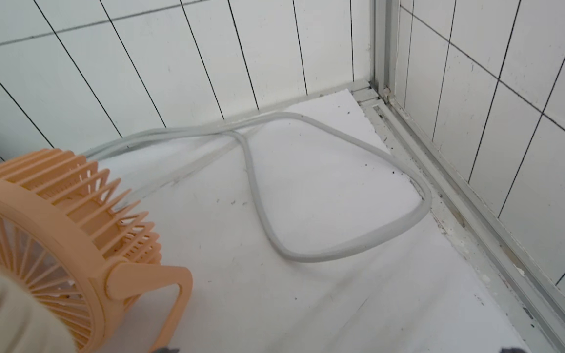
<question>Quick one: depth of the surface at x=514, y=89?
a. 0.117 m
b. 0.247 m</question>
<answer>b</answer>
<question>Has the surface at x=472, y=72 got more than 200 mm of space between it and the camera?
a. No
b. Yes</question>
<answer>b</answer>
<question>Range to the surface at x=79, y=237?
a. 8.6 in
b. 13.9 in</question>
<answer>a</answer>
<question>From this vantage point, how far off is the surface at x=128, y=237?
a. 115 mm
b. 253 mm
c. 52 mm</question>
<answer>b</answer>
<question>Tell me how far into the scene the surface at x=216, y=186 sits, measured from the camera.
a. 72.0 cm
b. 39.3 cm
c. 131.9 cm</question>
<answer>b</answer>
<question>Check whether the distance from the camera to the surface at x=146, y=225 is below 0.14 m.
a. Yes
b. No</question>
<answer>b</answer>
